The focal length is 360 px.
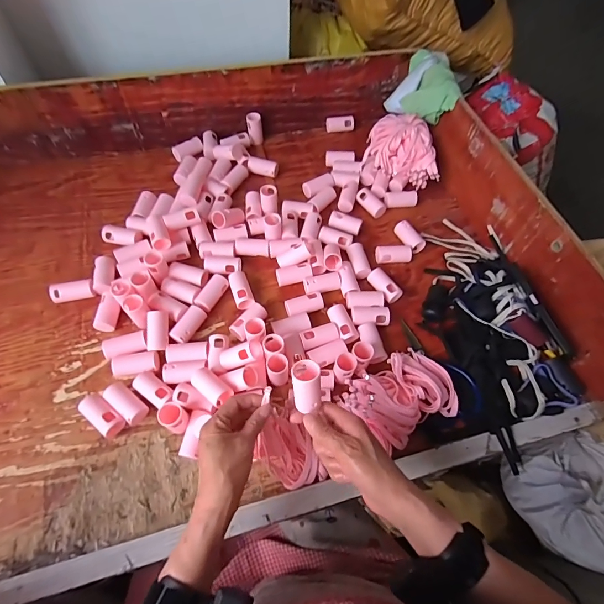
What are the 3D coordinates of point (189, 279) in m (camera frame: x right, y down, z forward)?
(-0.196, -0.038, 0.636)

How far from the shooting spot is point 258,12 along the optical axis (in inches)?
30.11

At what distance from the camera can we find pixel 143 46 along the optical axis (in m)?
0.771

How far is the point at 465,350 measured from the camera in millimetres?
582

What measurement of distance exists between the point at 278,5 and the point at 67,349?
2.597 ft

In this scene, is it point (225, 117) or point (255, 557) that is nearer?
point (255, 557)

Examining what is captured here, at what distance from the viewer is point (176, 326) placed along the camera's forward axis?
58.8 centimetres

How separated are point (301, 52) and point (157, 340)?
0.907 metres

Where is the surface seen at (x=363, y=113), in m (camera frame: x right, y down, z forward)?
(0.152, -0.463, 0.891)

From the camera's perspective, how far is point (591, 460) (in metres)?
0.754

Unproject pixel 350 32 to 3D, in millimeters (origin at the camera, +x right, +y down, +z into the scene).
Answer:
(136, -754, 1022)

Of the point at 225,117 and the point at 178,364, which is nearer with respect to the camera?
the point at 178,364

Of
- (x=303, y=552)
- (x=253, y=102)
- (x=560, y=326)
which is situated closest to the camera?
(x=303, y=552)

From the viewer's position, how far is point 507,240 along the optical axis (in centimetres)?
66.1

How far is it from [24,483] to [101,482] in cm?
10.3

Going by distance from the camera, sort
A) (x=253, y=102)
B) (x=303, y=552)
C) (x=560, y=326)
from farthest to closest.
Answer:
(x=253, y=102)
(x=560, y=326)
(x=303, y=552)

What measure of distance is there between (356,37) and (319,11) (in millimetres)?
123

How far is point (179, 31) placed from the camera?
0.762 metres

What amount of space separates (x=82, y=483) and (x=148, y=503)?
0.322 ft

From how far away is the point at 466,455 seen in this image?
50.5 centimetres

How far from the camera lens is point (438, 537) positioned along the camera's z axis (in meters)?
0.336

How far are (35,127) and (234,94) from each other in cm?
41.0

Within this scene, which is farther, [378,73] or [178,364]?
[378,73]
